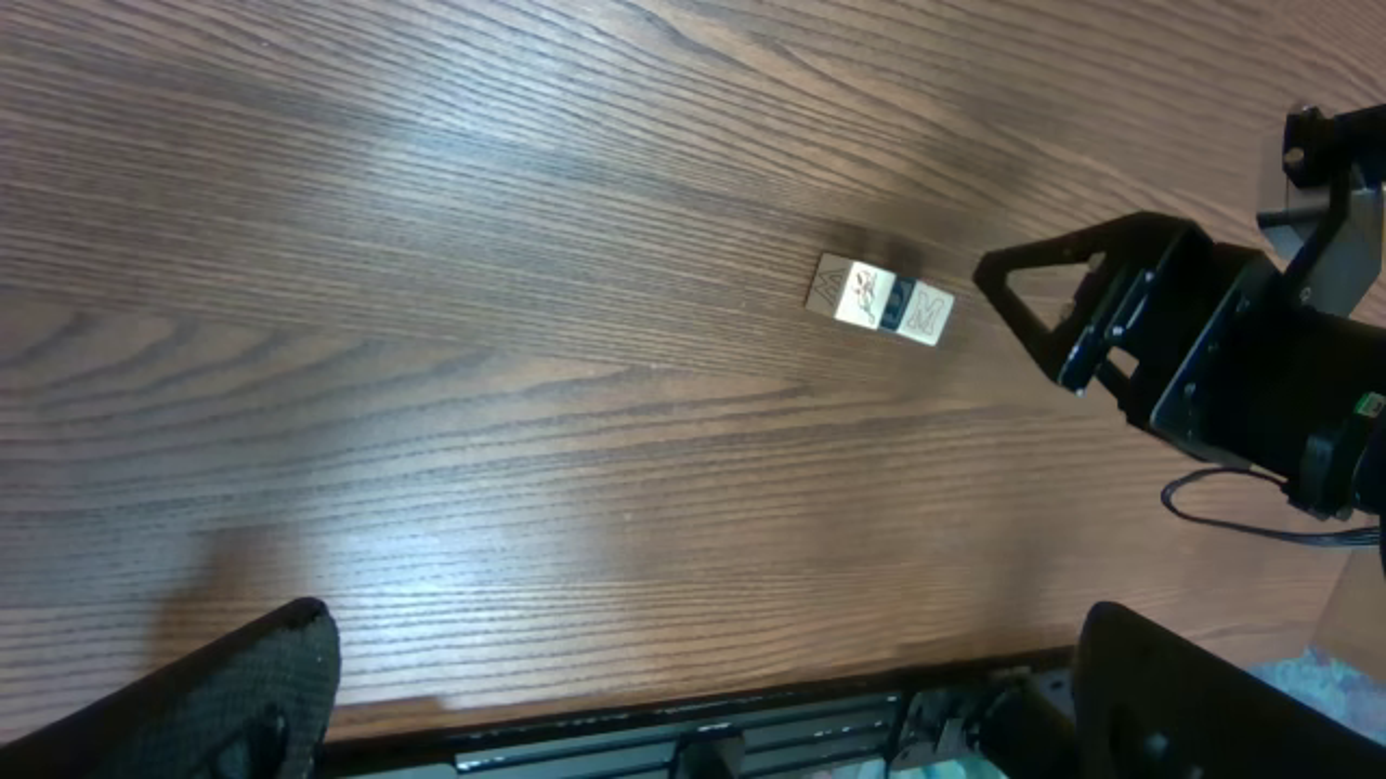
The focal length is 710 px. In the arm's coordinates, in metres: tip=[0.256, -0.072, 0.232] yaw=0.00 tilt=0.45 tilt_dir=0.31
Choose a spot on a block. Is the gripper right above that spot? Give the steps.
Block: at (850, 295)
Spot straight below the gripper: (456, 305)
Error right in the image ≈ 0.185 m
Error up in the image ≈ -0.004 m
Image right, in the arm's axes = (cos(yaw), sin(yaw)) = (cos(0.00), sin(0.00)) = (1.000, 0.000)
Image up, in the arm's axes = (-sin(yaw), cos(yaw)) = (0.000, 1.000)
Move = error right × image right + error up × image up = 0.185 × (1.000, 0.000) + (-0.004) × (0.000, 1.000) = (0.185, -0.004) m
New position = tip + move = (0.256, -0.072) + (0.185, -0.004) = (0.441, -0.076) m
Length of the move = √(0.185² + (-0.004)²) = 0.185 m
Lined up (within 0.02 m)? 0.185 ≥ 0.02, so no
